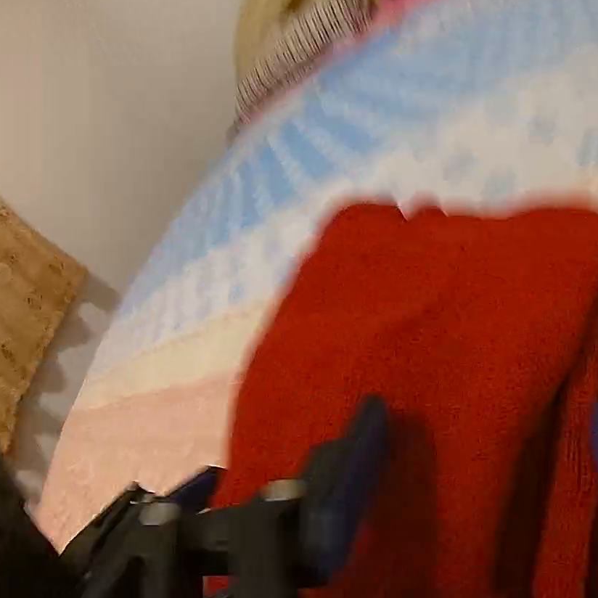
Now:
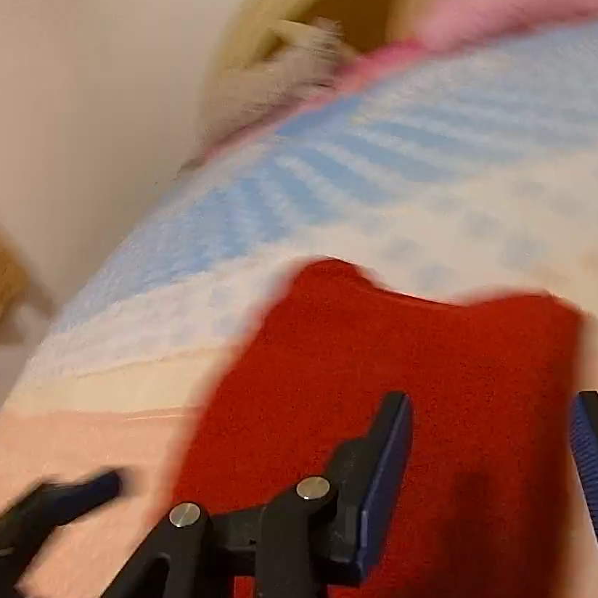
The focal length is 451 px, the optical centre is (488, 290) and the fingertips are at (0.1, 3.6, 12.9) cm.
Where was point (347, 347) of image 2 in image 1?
[386, 290]
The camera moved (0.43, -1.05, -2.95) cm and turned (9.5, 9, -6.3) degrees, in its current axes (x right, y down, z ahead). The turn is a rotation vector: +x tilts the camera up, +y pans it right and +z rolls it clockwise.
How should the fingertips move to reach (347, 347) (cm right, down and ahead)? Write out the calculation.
Match in image 1: (386, 290)
Lens distortion: too large to triangulate
Depth ≈ 22.9 cm
Right of the camera ≈ -7.5 cm
Down from the camera ≈ 3.0 cm
From the fingertips = (right, down, depth) - fingertips = (-7.5, 3.0, 22.9) - (0.1, 3.6, 12.9) = (-7.6, -0.6, 10.0) cm
Between the fingers? no
